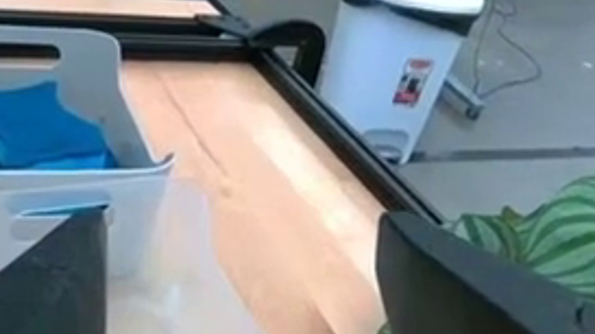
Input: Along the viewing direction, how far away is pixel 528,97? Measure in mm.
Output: 3421 mm
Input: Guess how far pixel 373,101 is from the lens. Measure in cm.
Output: 229.7 cm
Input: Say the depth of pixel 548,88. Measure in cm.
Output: 356.9 cm
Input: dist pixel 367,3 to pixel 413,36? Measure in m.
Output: 0.177 m
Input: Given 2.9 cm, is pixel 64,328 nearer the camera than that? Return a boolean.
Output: False
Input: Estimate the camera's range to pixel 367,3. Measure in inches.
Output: 82.9 in
